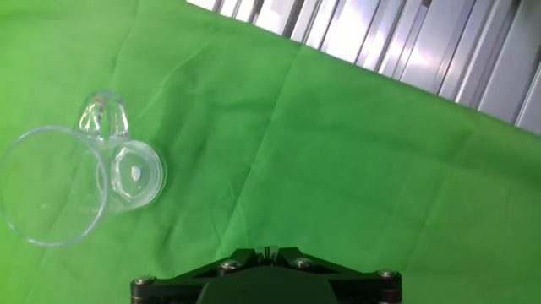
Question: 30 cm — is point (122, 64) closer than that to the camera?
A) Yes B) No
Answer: B

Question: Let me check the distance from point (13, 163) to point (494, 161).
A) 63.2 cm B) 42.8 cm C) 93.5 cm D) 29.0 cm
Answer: B

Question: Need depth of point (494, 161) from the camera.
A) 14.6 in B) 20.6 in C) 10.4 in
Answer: A

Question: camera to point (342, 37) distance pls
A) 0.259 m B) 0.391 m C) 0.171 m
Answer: B

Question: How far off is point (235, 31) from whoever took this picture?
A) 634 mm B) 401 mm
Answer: B

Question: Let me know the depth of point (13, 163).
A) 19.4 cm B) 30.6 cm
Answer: B

